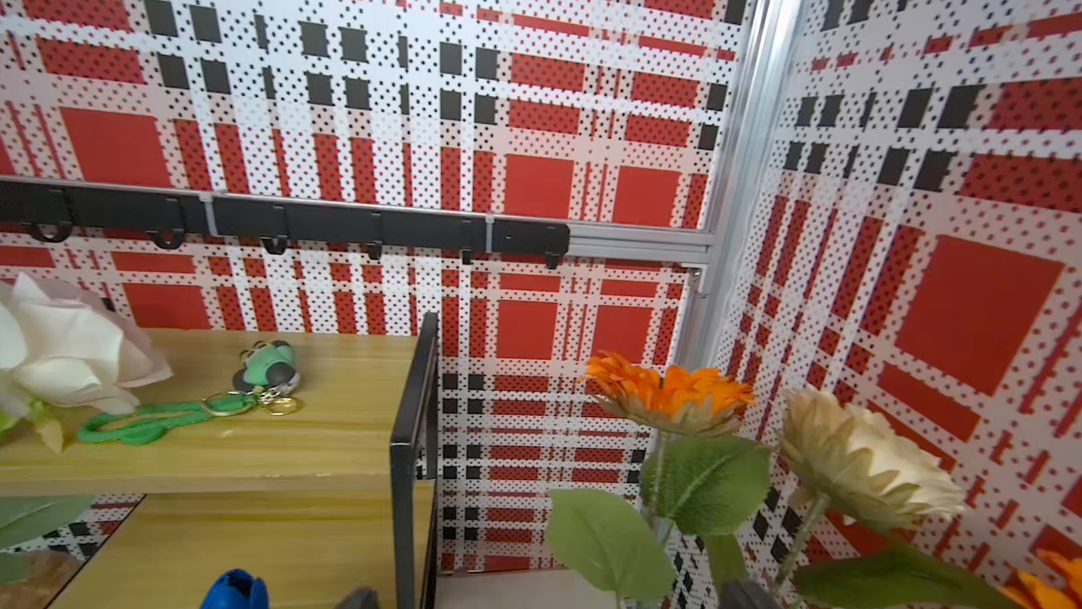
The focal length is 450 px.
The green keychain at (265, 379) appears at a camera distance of 335 millimeters.
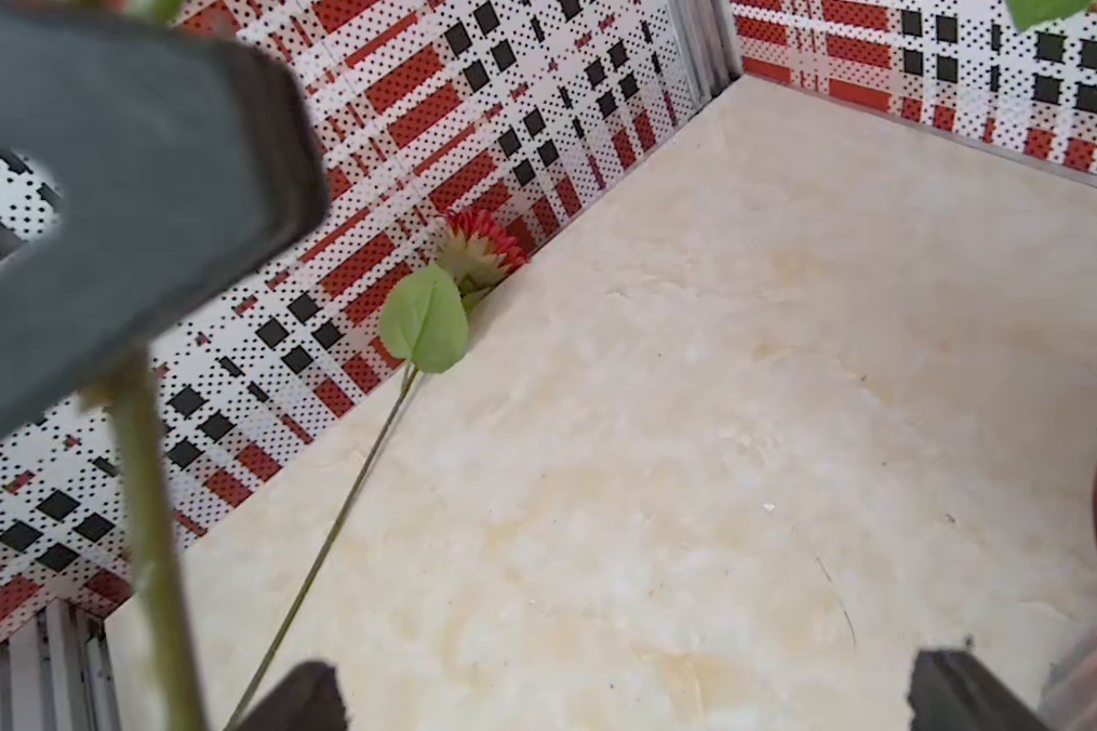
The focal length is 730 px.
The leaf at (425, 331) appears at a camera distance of 594 millimeters.
